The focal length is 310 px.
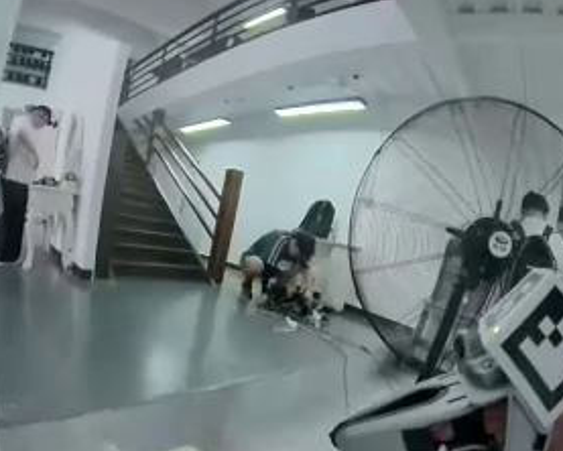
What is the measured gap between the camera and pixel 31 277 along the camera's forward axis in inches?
75.67

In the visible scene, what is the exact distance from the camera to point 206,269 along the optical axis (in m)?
3.61

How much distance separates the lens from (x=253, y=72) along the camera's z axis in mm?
3641

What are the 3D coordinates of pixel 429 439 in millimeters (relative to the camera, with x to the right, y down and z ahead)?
(111, 133, 175)

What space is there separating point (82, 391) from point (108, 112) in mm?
2376

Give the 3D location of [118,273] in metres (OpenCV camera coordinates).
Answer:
(-1.570, 0.415, 2.670)

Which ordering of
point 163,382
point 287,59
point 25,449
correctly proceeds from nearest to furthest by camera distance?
1. point 25,449
2. point 163,382
3. point 287,59

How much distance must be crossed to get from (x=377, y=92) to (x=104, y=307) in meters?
4.04

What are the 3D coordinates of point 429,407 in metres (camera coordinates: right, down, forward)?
(0.112, 0.117, 0.192)

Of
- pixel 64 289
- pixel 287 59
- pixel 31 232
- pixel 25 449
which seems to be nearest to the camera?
pixel 25 449

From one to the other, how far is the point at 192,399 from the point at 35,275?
6.806 feet

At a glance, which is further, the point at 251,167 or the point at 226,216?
the point at 251,167

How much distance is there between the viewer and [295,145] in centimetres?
476.2

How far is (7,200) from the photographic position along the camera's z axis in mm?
2156

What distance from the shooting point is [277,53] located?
11.237 ft

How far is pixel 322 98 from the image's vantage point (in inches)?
169.30

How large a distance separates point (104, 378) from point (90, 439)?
0.26 metres

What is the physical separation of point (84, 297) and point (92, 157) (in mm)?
1304

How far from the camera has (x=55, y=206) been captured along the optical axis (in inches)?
93.47

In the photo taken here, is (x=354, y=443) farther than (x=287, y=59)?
No

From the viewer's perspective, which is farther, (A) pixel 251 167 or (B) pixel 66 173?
(A) pixel 251 167

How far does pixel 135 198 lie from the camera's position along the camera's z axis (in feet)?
12.73

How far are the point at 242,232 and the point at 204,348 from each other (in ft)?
11.79
